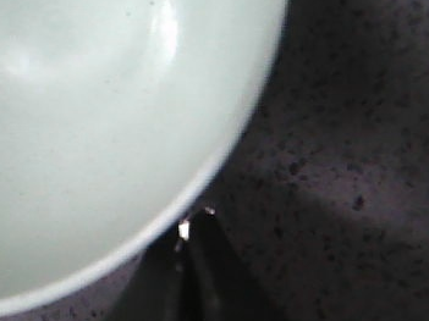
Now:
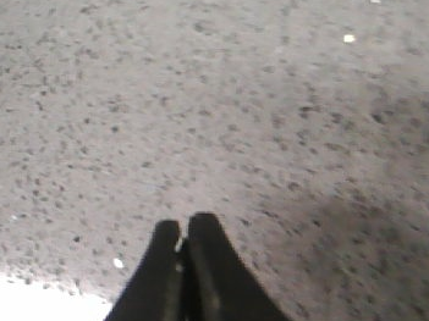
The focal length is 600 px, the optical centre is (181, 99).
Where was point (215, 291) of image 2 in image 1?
on the gripper
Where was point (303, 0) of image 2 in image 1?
out of view
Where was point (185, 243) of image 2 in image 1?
on the gripper
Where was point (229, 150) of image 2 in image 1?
out of view
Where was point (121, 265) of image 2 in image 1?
out of view
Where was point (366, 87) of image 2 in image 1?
out of view
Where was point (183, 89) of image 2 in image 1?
out of view
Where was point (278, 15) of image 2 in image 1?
out of view
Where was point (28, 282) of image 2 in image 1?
out of view
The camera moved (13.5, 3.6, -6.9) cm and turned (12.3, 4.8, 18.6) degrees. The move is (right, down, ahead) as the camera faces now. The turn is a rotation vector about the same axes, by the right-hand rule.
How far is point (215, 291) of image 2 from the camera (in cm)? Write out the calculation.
In image 1: it moves with the camera, so can't triangulate
Depth ≈ 8.5 cm
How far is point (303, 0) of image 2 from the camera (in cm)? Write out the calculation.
In image 1: out of view, so can't triangulate
Depth ≈ 20.0 cm
